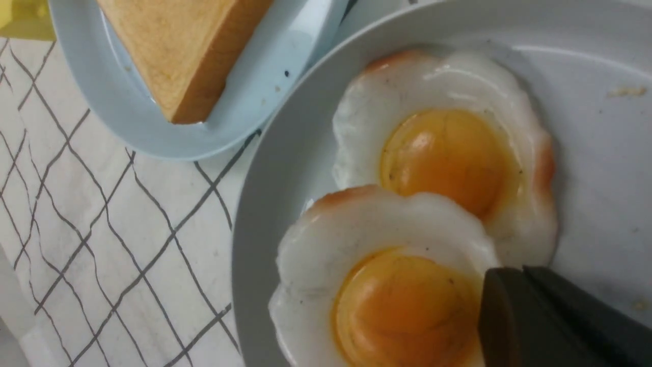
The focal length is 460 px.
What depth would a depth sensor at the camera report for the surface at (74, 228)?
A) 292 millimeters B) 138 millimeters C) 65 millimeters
A) 292 millimeters

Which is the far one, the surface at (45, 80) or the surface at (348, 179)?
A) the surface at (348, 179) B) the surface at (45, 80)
B) the surface at (45, 80)

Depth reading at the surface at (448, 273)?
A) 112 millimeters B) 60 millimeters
A) 112 millimeters

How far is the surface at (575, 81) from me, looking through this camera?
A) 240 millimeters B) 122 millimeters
B) 122 millimeters

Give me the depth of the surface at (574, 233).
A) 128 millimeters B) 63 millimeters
A) 128 millimeters

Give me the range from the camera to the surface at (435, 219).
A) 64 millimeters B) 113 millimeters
B) 113 millimeters

